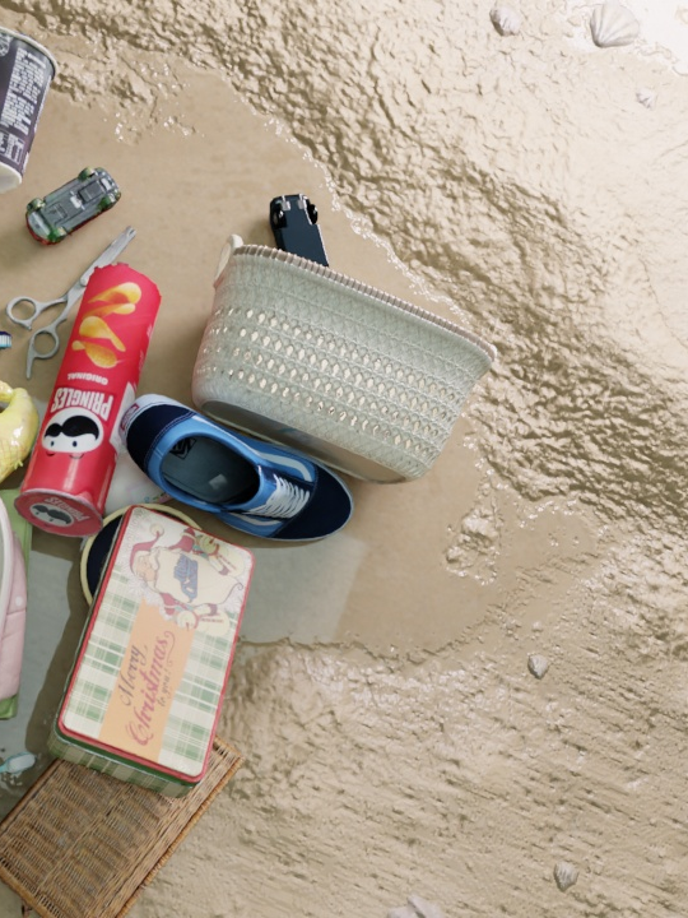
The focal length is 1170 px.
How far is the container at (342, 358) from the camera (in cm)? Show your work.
Opposite edges: (208, 315), (458, 419)
Real size parallel to the image plane ≈ 23.0 cm
Size in the image = √((458 - 208)² + (419 - 315)²) = 271 px
Distance from the camera = focal length × real size / size in the image = 1170 × 23.0 / 271 = 99.3 cm
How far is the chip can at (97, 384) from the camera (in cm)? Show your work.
Opposite edges: (127, 264), (50, 532)
Real size parallel to the image plane ≈ 23.2 cm
Size in the image = √((127 - 50)² + (532 - 264)²) = 279 px
Distance from the camera = focal length × real size / size in the image = 1170 × 23.2 / 279 = 97.3 cm
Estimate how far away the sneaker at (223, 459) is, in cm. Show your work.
Opposite edges: (121, 422), (349, 520)
Real size parallel to the image plane ≈ 20.2 cm
Size in the image = √((349 - 121)² + (520 - 422)²) = 248 px
Distance from the camera = focal length × real size / size in the image = 1170 × 20.2 / 248 = 95.3 cm
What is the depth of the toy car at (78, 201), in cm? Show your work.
Opposite edges: (29, 231), (114, 179)
Real size parallel to the image plane ≈ 9.0 cm
Size in the image = √((114 - 29)² + (231 - 179)²) = 100 px
Distance from the camera = focal length × real size / size in the image = 1170 × 9.0 / 100 = 105.3 cm
